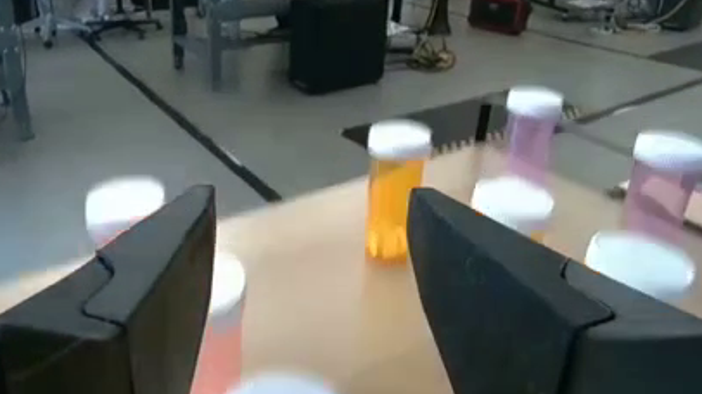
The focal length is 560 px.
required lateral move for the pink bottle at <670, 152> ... right
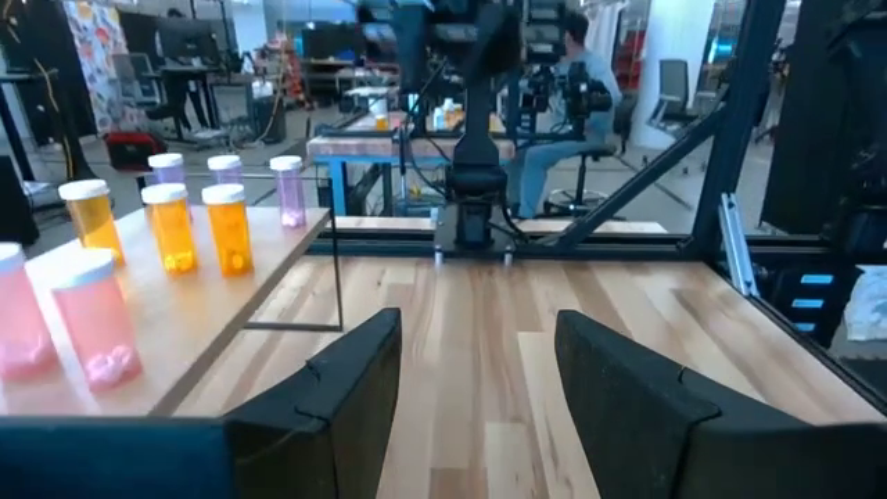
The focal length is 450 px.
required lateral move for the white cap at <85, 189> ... left
